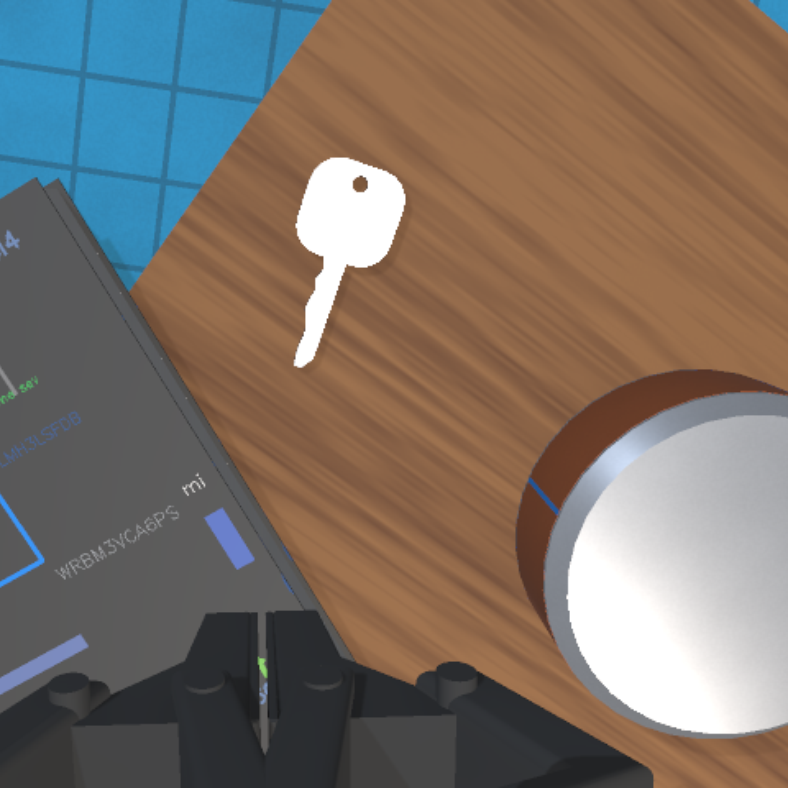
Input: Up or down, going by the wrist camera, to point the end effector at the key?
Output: up
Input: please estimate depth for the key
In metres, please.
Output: roughly 0.218 m
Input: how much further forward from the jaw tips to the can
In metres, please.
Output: roughly 0.072 m
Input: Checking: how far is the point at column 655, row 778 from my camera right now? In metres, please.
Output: roughly 0.253 m
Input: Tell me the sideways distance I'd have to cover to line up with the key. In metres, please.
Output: 0.021 m right
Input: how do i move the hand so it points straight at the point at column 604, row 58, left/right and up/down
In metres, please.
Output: 0.082 m right and 0.098 m up
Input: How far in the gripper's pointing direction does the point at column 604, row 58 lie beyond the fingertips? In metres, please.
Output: roughly 0.106 m
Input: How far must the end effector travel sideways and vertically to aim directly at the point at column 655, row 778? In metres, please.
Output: 0.111 m right and 0.093 m down
